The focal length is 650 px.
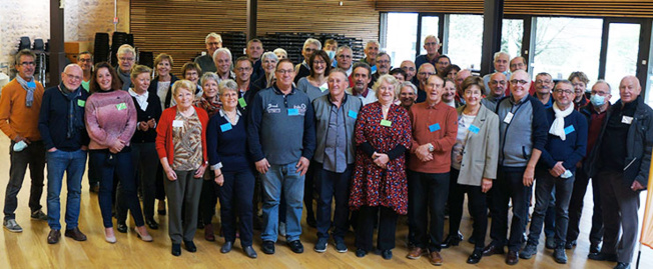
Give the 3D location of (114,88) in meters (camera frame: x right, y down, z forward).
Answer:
(-1.71, -0.37, 5.26)

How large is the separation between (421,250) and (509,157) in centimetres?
106

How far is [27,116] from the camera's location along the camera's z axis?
5531 mm

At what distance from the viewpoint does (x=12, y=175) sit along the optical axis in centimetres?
570

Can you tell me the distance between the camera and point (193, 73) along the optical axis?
5965 mm

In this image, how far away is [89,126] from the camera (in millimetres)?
5168

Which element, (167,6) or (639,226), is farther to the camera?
(167,6)

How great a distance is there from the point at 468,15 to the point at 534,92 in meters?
8.21

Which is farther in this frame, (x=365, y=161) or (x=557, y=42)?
(x=557, y=42)

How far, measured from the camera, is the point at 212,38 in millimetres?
7398

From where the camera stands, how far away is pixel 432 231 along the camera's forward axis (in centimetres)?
532

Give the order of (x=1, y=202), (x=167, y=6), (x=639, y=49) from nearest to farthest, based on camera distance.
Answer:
(x=1, y=202), (x=639, y=49), (x=167, y=6)

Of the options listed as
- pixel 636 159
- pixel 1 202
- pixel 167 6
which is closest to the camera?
pixel 636 159

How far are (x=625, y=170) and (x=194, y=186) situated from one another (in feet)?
11.1

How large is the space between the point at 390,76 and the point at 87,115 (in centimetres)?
242

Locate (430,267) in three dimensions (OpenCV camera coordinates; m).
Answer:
(0.83, 1.06, 5.19)

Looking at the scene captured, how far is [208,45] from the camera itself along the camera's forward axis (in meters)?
7.40

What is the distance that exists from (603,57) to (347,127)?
8549 millimetres

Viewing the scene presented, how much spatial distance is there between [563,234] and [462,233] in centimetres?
98

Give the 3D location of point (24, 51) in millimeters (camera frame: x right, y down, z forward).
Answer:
(-2603, -717, 5605)

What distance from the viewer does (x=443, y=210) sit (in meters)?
5.24

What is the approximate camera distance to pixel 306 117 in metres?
5.25

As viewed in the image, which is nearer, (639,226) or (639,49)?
(639,226)
